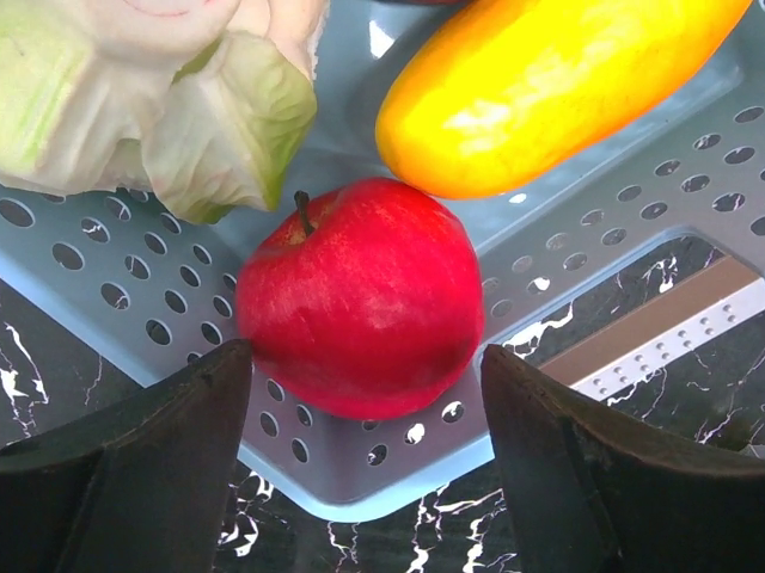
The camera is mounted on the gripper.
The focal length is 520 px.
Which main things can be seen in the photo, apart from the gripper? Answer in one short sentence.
A red apple, a pale green cabbage-like vegetable and a long yellow-orange item are in a blue-grey basket with holes.
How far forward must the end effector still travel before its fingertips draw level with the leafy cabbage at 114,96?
0.8 cm more.
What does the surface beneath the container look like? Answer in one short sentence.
It is a black surface with white marble-like veins.
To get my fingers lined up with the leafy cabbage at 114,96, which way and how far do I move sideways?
4.6 cm to the left to line up with the leafy cabbage at 114,96.
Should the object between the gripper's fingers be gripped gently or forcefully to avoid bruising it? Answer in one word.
Gently
